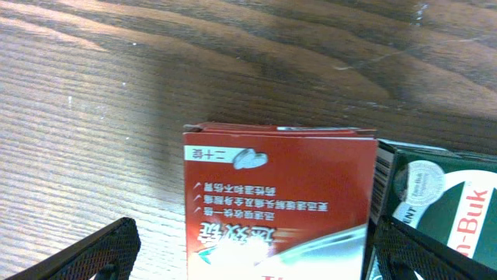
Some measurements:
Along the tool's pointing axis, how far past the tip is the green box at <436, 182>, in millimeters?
11mm.
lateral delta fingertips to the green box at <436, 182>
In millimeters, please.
74mm to the right.
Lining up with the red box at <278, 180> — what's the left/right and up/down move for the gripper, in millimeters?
11mm to the right, 19mm up.
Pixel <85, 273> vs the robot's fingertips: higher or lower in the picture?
Lower.
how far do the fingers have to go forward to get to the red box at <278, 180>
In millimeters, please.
6mm.
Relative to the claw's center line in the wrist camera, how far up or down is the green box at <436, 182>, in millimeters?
14mm up.
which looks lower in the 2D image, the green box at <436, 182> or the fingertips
The fingertips.
